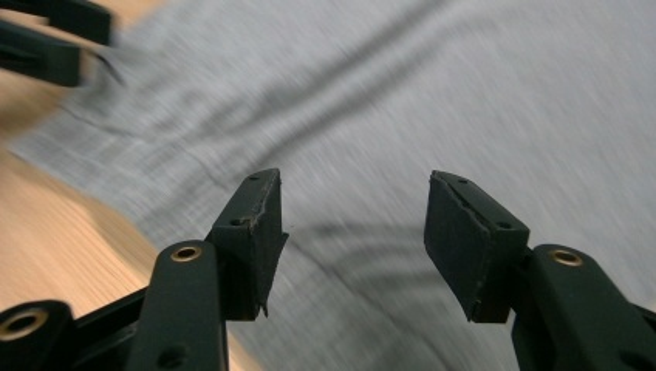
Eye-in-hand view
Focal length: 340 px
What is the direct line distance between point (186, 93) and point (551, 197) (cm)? 23.7
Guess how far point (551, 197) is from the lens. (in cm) 15.4
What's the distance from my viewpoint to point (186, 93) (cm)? 24.5
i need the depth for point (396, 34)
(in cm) 25.1
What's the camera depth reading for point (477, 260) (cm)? 7.1
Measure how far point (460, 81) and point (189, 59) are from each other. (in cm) 20.8
